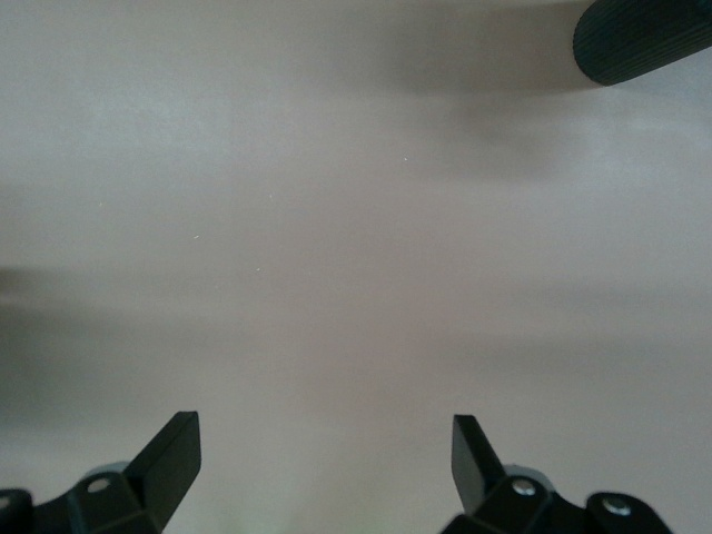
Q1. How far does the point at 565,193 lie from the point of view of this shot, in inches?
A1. Depth: 20.6 in.

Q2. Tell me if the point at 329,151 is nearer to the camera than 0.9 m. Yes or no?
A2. Yes.

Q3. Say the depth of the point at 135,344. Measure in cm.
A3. 58.8 cm, roughly.

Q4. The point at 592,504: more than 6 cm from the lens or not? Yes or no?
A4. Yes.

